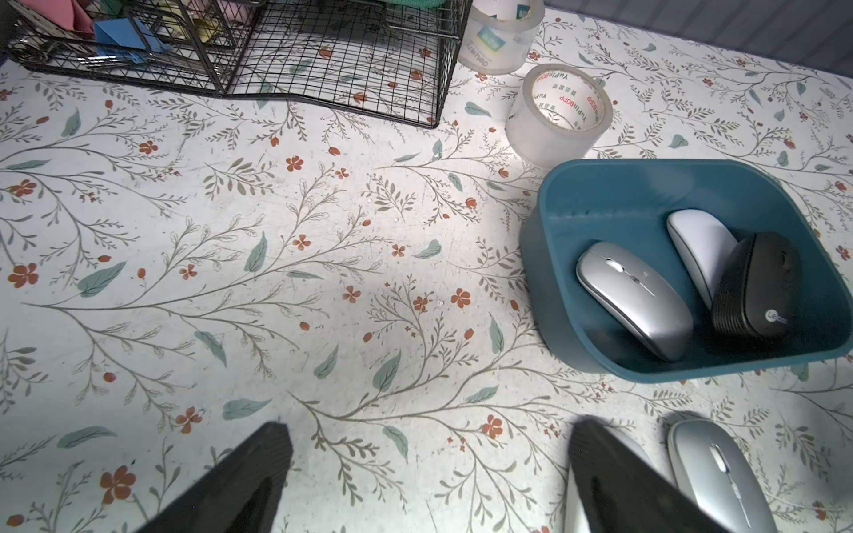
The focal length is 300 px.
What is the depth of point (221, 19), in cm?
28.7
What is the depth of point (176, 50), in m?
0.312
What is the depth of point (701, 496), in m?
0.208
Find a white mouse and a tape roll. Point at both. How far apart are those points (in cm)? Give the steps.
White mouse: pixel (703, 239), depth ≈ 28.7 cm
Tape roll: pixel (561, 113), depth ≈ 35.2 cm
Gap across the image ≈ 18.0 cm
Depth gap = 35.2 − 28.7 = 6.5 cm
Straight-line distance = √(gap across the image² + depth gap²) = √(18.0² + 6.5²) = 19.1 cm
